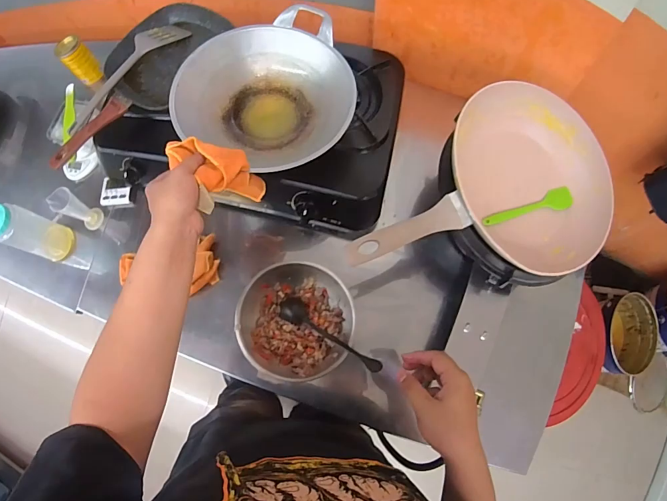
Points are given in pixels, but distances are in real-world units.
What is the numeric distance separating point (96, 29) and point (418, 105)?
993mm

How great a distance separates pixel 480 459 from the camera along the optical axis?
1.329ft

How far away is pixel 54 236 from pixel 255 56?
0.579 m

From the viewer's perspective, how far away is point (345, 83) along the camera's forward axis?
0.607 metres

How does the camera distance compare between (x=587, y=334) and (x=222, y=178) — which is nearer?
(x=222, y=178)

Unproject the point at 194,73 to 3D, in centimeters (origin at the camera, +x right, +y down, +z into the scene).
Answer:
(-21.1, -29.6, 60.1)

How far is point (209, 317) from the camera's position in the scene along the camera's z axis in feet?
2.515

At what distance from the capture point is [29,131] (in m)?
0.920

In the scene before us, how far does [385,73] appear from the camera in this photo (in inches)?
28.45

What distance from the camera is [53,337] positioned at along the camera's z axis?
1506mm

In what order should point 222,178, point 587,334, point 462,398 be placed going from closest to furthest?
point 462,398 < point 222,178 < point 587,334

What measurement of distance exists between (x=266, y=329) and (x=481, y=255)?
0.386m

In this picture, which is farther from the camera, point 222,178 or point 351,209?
point 351,209

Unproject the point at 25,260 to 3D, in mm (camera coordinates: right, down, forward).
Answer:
(-715, 10, 768)

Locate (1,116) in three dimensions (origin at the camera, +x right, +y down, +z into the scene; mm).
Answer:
(-944, -441, 875)

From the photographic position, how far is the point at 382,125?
696 mm

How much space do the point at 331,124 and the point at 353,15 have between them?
1.575 feet

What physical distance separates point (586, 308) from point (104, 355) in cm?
143.5

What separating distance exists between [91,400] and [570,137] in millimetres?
819

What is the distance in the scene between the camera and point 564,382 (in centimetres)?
114.4

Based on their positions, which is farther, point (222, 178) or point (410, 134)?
point (410, 134)

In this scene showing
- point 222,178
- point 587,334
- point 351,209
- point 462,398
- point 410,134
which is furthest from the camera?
point 587,334

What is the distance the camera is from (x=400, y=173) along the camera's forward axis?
84.0cm
